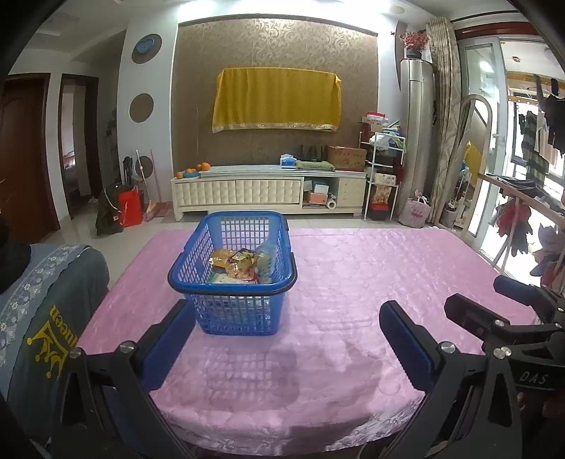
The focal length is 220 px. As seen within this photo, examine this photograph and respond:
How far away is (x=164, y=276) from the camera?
1.422ft

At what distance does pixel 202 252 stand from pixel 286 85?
1.776m

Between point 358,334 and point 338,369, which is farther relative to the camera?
point 358,334

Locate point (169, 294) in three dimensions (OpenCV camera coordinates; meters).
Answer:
(-0.238, 0.117, 0.386)

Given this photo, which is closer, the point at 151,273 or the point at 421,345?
the point at 421,345

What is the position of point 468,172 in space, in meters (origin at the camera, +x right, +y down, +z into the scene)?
(2.194, -0.772, 1.845)

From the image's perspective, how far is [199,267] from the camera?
370 mm

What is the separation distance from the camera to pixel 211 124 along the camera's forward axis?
1701 millimetres

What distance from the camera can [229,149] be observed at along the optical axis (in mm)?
1832

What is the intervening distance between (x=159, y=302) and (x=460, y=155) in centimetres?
247.0

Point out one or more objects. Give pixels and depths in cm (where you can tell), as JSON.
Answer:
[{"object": "pink tablecloth", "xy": [353, 282], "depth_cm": 45.2}, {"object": "grey cloth", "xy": [46, 311]}, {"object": "clear bottle", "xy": [265, 257]}, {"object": "blue plastic basket", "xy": [232, 303], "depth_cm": 26.8}, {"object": "drying rack", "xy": [516, 210]}, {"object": "TV cabinet", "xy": [268, 192], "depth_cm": 171.7}]

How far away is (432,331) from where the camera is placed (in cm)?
31.4

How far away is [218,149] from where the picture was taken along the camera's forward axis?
182.0cm

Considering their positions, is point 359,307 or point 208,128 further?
point 208,128

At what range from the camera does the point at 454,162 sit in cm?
154.2

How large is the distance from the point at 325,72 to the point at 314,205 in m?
1.264

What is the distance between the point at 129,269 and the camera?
17.36 inches

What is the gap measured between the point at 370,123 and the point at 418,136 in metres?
0.460
